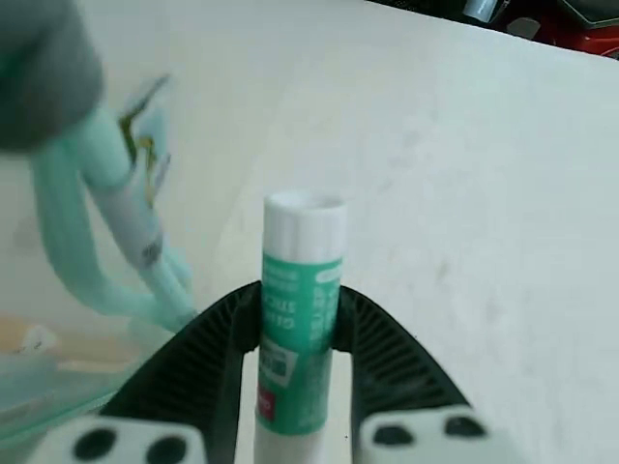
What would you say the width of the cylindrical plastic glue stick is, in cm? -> 2.1 centimetres
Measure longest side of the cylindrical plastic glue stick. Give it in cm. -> 7.1 centimetres
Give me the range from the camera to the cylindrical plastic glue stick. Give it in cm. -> 12.2 centimetres
